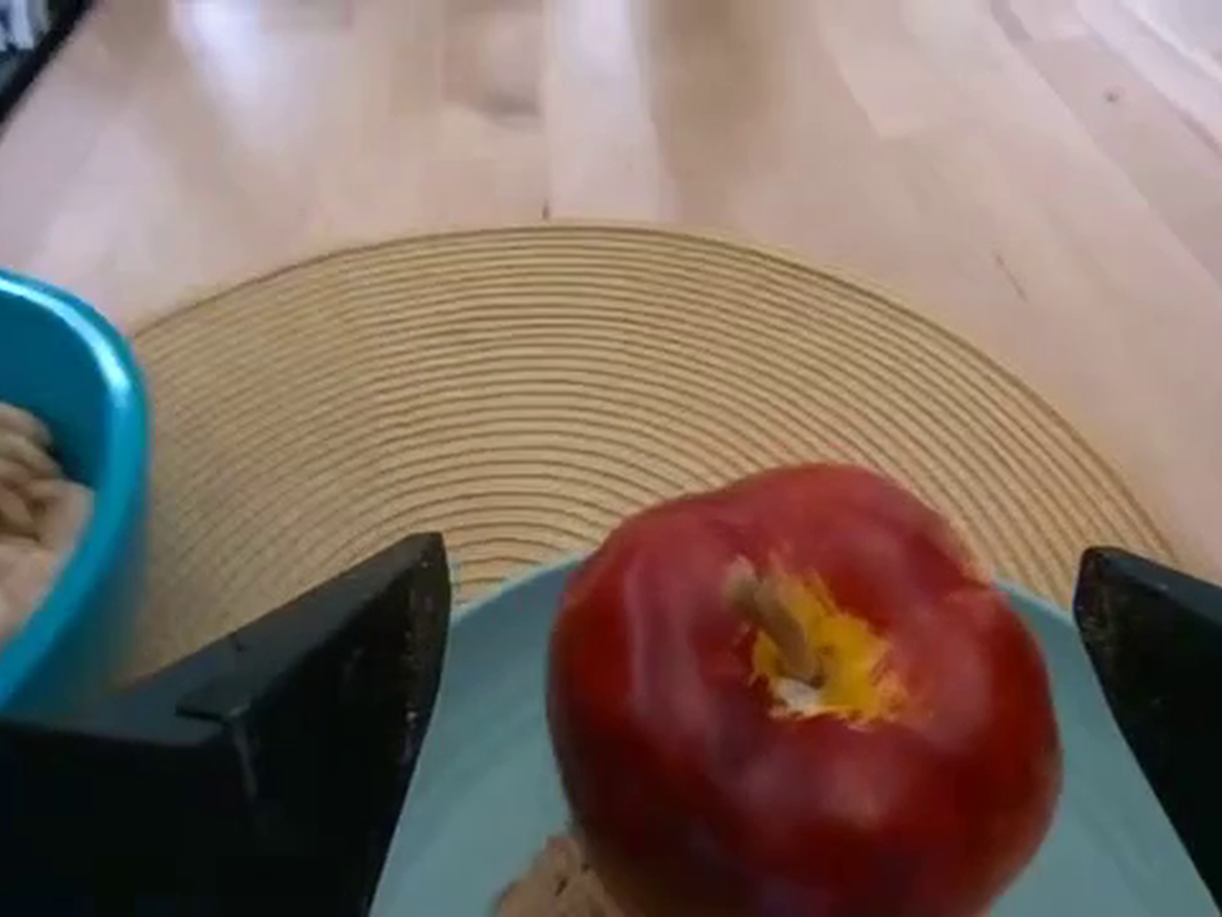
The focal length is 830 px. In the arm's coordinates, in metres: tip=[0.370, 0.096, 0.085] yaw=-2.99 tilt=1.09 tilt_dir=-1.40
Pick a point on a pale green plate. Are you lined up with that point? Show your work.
Pale green plate: at (464, 793)
Where the gripper would land if lowered vertically: (777, 595)
Gap right in the picture ~ -0.055 m
Gap up in the picture ~ -0.005 m
Picture right, in the arm's axes = (cos(yaw), sin(yaw)) = (cos(-2.99), sin(-2.99)) = (-0.989, -0.151)
Picture up, in the arm's axes = (-sin(yaw), cos(yaw)) = (0.151, -0.989)
Move = gap right * picture right + gap up * picture up = -0.055 * (-0.989, -0.151) + (-0.005) * (0.151, -0.989) = (0.054, 0.013) m
New position = tip + move = (0.370, 0.096) + (0.054, 0.013) = (0.424, 0.109) m
Distance to move = sqrt(0.054**2 + 0.013**2) = 0.056 m
Lined up (within 0.02 m)? 0.056 >= 0.02, so no
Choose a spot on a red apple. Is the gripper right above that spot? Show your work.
Red apple: at (803, 683)
Where the gripper would land if lowered vertically: (777, 595)
Gap right in the picture ~ 0.002 m
Gap up in the picture ~ -0.014 m
Picture right, in the arm's axes = (cos(yaw), sin(yaw)) = (cos(-2.99), sin(-2.99)) = (-0.989, -0.151)
Picture up, in the arm's axes = (-sin(yaw), cos(yaw)) = (0.151, -0.989)
Move = gap right * picture right + gap up * picture up = 0.002 * (-0.989, -0.151) + (-0.014) * (0.151, -0.989) = (-0.004, 0.014) m
New position = tip + move = (0.370, 0.096) + (-0.004, 0.014) = (0.366, 0.110) m
Distance to move = sqrt((-0.004)**2 + 0.014**2) = 0.015 m
Lined up (within 0.02 m)? 0.015 < 0.02, so yes
